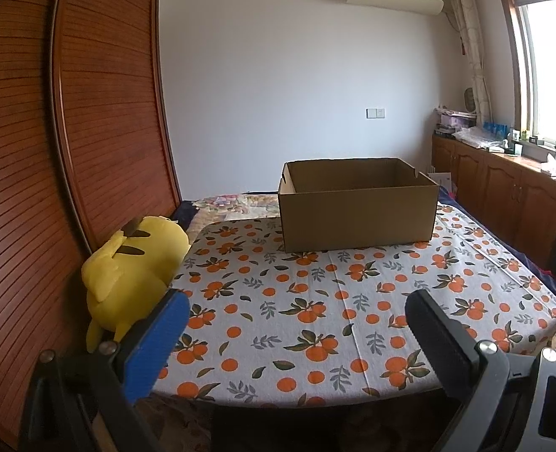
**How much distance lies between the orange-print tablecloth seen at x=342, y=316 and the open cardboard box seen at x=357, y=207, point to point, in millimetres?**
195

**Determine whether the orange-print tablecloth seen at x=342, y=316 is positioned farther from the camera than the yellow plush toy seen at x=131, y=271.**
no

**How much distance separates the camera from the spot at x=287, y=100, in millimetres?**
1961

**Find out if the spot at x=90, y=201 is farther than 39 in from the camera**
no

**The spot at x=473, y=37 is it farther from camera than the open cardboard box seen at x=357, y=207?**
yes

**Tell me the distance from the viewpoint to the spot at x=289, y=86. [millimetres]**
1907

